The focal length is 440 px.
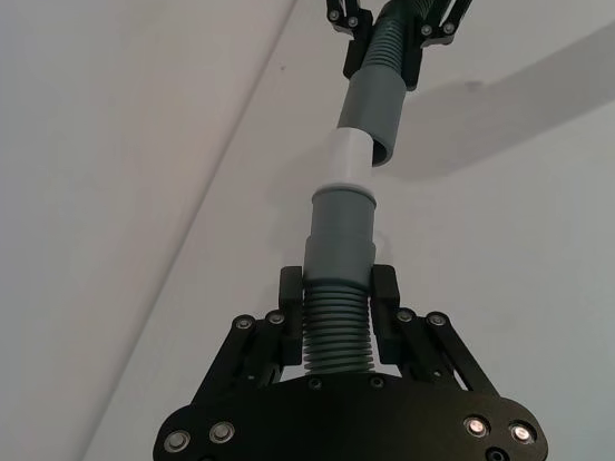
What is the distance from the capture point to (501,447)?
91mm

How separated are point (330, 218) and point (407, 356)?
0.178 feet

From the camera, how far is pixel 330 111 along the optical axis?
475 mm

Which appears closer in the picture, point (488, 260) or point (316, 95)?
point (488, 260)

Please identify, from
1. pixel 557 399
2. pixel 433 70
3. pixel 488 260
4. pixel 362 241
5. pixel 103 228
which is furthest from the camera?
pixel 433 70

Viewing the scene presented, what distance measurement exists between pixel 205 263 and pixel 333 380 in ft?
0.988

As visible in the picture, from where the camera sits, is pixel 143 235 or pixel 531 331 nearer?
pixel 531 331

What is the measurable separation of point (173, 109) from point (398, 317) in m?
0.361

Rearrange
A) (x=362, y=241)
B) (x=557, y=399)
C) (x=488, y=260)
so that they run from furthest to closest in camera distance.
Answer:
(x=488, y=260) → (x=557, y=399) → (x=362, y=241)

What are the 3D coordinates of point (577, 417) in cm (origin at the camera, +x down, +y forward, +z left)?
(9.3, 21.2, -13.5)

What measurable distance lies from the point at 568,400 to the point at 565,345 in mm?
30

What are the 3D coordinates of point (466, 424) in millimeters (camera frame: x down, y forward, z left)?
(43, 96, -35)

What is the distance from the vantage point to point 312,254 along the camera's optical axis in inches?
6.05

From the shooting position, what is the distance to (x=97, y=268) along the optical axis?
34.0 centimetres

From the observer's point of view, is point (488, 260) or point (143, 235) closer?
point (488, 260)

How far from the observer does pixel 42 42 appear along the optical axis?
309 mm

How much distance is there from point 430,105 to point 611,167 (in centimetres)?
16.1

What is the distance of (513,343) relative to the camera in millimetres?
246

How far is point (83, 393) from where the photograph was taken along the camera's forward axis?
12.58 inches

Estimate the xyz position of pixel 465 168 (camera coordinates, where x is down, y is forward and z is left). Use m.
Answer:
(-0.049, 0.341, -0.124)

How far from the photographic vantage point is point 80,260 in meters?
0.328

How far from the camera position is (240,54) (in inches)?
20.97

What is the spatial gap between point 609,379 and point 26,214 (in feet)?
1.181
